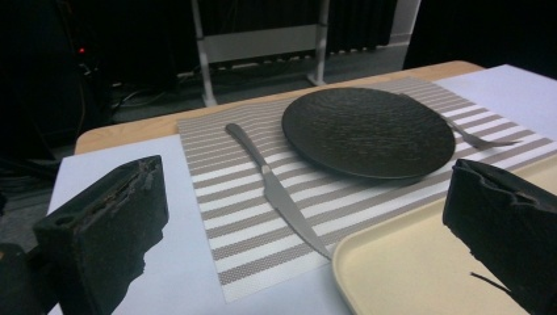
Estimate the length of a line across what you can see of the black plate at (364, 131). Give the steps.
True size: about 20.2 cm
Edge pixels: (283, 122), (454, 143)
Size in the image = sqrt((454 - 283)^2 + (143 - 122)^2) = 172 px
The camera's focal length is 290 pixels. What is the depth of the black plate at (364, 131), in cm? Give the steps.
Distance from the camera = focal length * true size / size in the image = 290 * 20.2 / 172 = 34.1 cm
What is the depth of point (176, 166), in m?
0.328
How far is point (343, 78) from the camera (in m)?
2.074
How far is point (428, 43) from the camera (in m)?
1.337
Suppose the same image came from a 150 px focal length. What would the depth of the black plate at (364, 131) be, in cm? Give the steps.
Distance from the camera = focal length * true size / size in the image = 150 * 20.2 / 172 = 17.6 cm
